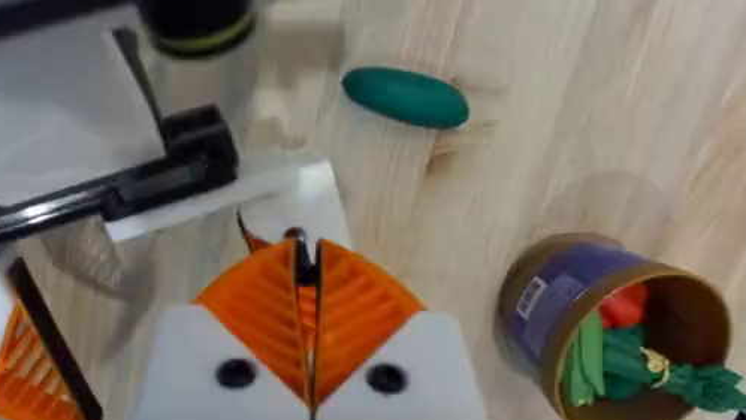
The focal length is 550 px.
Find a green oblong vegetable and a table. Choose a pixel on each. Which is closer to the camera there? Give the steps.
Green oblong vegetable: at (407, 96), depth ≈ 36.0 cm
Table: at (651, 112), depth ≈ 42.8 cm
Comparison: 36.0 < 42.8
Answer: green oblong vegetable
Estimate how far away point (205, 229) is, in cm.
39.9
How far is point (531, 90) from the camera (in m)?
0.405
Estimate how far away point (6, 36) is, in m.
0.071
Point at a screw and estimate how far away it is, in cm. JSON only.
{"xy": [302, 260], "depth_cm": 20.7}
